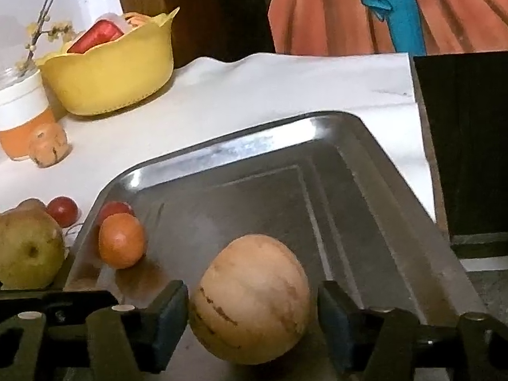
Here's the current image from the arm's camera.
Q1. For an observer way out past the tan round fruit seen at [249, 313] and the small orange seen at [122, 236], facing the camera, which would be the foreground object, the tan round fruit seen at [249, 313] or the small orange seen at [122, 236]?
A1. The small orange.

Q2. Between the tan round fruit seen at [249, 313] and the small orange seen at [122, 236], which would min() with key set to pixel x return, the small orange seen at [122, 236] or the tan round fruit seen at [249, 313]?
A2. The small orange.

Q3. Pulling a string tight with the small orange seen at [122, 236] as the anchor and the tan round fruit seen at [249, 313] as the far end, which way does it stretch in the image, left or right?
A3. Right.

